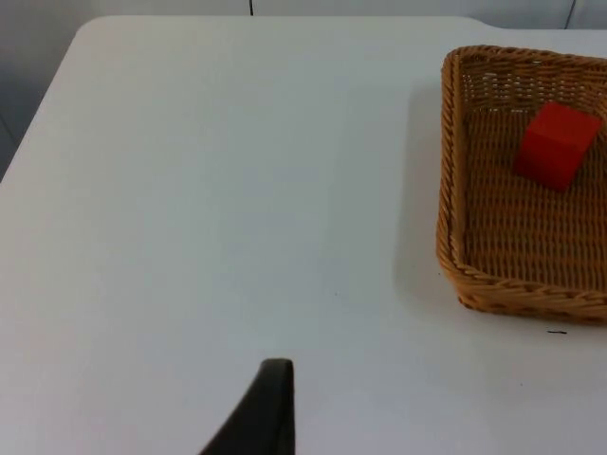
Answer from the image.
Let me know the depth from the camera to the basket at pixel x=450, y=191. 44.6 cm
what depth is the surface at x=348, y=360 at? 42.5 cm
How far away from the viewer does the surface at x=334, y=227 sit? 50.6 cm
